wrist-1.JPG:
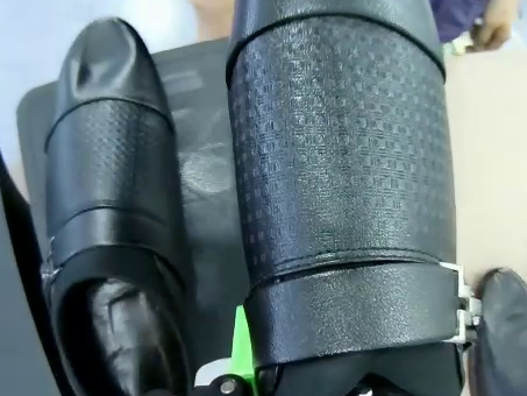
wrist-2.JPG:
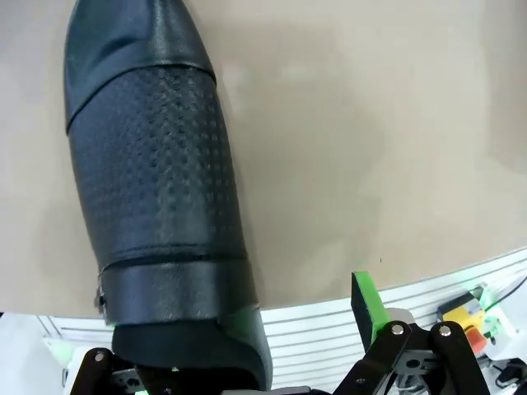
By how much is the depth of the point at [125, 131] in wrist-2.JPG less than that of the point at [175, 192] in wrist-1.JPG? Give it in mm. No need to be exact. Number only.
123
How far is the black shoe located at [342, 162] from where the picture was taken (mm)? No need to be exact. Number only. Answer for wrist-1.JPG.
102
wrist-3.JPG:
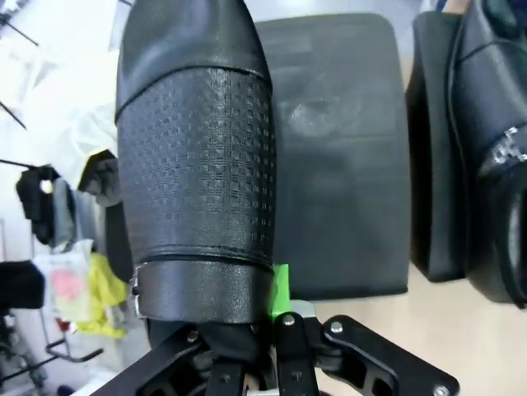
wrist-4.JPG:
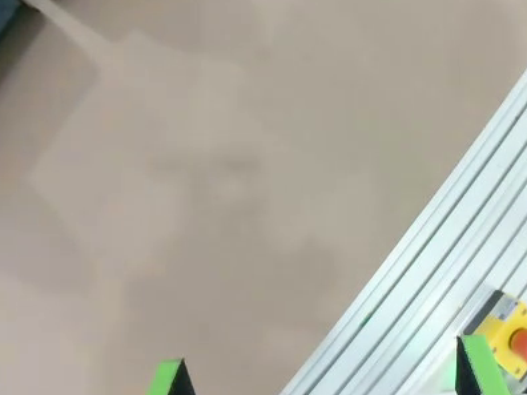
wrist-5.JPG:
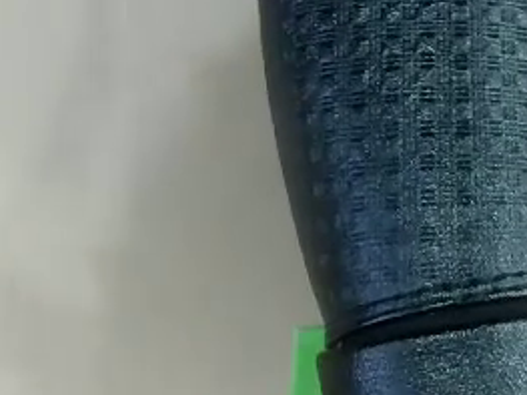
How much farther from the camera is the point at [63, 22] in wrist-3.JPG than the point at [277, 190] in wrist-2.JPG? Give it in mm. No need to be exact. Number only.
1267
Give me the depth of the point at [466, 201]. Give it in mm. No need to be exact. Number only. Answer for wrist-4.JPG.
531
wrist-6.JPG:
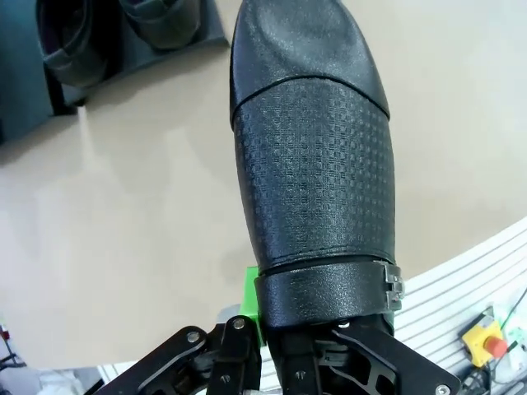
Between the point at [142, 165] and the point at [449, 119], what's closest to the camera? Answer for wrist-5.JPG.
point at [449, 119]
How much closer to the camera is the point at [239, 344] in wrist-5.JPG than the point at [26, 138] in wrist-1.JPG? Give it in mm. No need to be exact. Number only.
61
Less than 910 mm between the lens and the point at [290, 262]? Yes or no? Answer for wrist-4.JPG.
yes
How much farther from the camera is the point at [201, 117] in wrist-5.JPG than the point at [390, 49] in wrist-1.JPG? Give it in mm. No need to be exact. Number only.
71
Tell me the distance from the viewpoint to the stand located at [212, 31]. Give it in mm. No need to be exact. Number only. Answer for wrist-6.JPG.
293
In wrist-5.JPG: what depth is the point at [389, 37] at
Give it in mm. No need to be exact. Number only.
112
